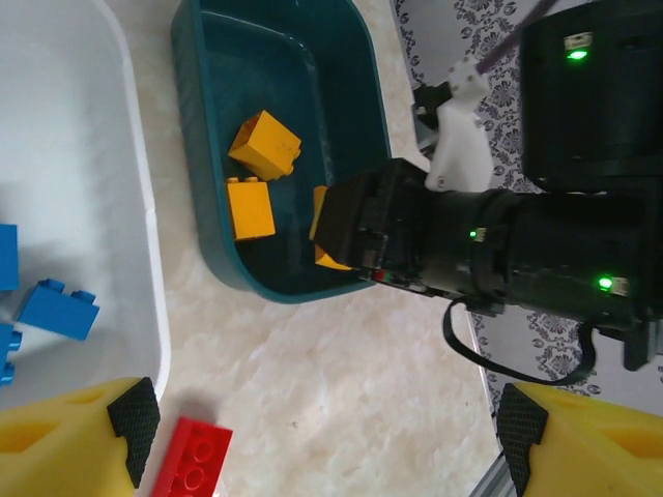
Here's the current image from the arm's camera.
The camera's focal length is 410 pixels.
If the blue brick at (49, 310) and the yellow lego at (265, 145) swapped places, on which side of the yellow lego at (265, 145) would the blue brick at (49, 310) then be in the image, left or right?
Right.

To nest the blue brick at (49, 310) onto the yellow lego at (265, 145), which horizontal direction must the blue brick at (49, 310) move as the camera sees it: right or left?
Right.

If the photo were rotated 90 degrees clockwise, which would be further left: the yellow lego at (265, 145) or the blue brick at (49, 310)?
The blue brick.

